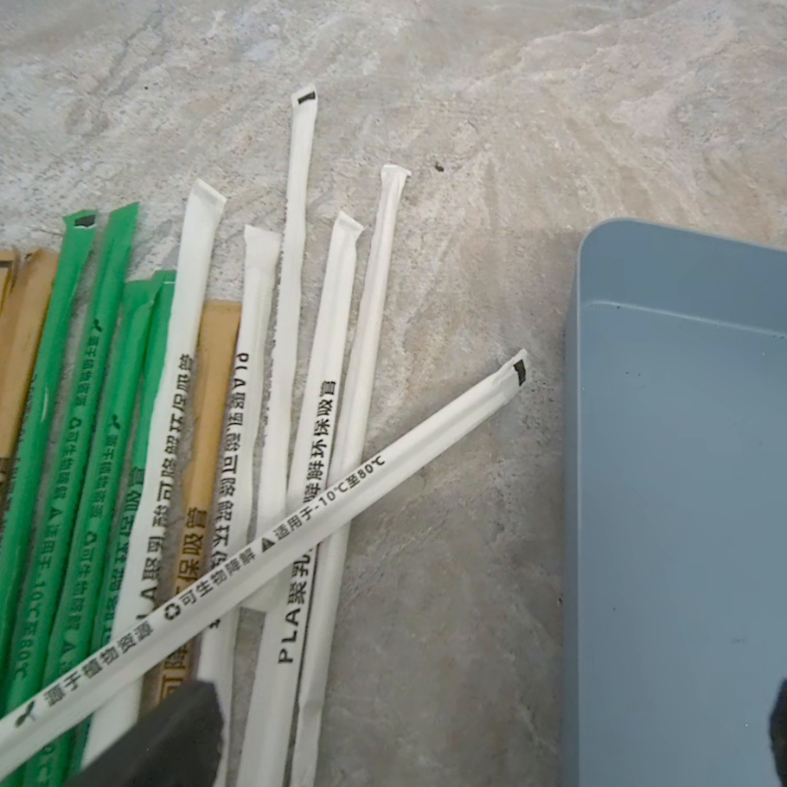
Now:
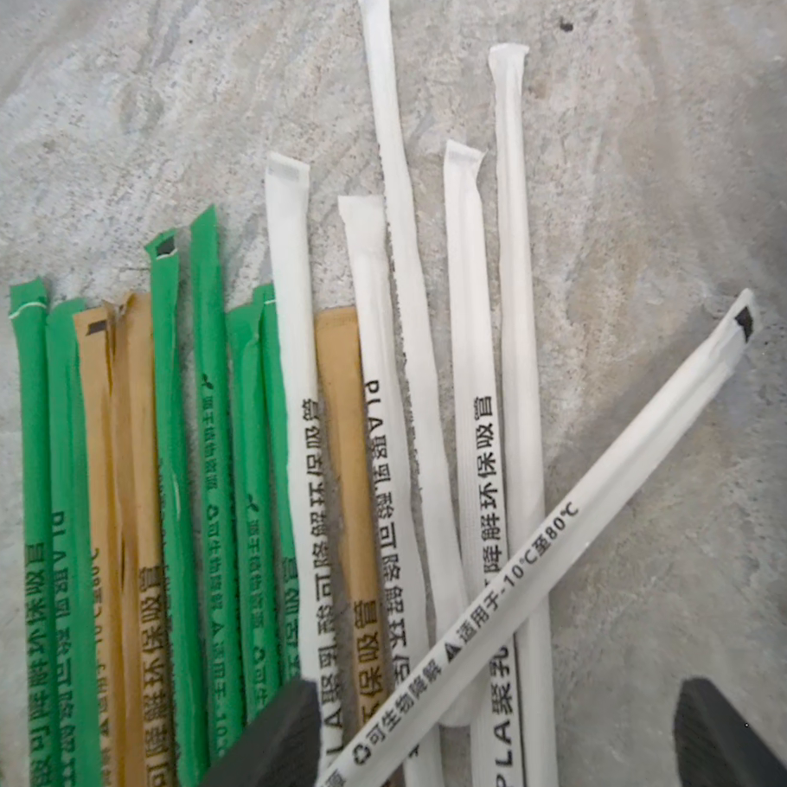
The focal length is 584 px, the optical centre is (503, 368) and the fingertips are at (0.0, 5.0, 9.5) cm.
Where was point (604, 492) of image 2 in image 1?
[405, 455]
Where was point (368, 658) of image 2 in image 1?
[191, 552]
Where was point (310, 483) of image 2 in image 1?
[172, 414]
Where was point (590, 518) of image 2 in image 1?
[392, 471]
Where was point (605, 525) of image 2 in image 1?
[403, 480]
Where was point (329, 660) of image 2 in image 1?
[156, 547]
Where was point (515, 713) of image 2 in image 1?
[306, 603]
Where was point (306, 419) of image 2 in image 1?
[181, 369]
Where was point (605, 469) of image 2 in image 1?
[409, 439]
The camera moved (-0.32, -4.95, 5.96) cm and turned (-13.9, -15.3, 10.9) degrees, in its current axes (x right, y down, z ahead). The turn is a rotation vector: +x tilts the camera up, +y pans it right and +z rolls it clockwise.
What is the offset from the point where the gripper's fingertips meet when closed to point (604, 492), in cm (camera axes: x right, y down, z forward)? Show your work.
Match in image 1: (405, 455)
Lens distortion: small
With the camera's turn undone = (405, 455) rotated by (13.9, 15.3, -10.9) degrees = (567, 314)
Shift in y = 314 − 492 = -178 px
Pixels from centre = 314 − 368 = -54 px
Depth = (focal length × move down − pixels from centre × move ahead) / shift = (584 × (-4.95) − (-54) × 5.96) / (-178) = (-2890.8 − (-321.84)) / (-178) = -2568.96 / (-178) = 14.4 cm
Right of the camera ≈ 2.5 cm
Down from the camera ≈ 2.9 cm
Offset = (right, down, depth) − fingertips = (2.5, 2.9, 14.4) − (0.0, 5.0, 9.5) = (2.5, -2.1, 4.9) cm
If I closed now, would that point be between the fingertips? no
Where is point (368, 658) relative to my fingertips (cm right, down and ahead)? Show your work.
Match in image 1: (191, 552)
Lens distortion: small
With the camera's turn undone = (191, 552) rotated by (13.9, 15.3, -10.9) degrees = (401, 429)
Shift in y = 429 − 658 = -229 px
Pixels from centre = 429 − 368 = 61 px
Depth = (focal length × move down − pixels from centre × move ahead) / shift = (584 × (-4.95) − 61 × 5.96) / (-229) = (-2890.8 − 363.56) / (-229) = -3254.36 / (-229) = 14.2 cm
Right of the camera ≈ -3.3 cm
Down from the camera ≈ 6.6 cm
Offset = (right, down, depth) − fingertips = (-3.3, 6.6, 14.2) − (0.0, 5.0, 9.5) = (-3.3, 1.6, 4.7) cm
If I closed now, would that point be between the fingertips? no
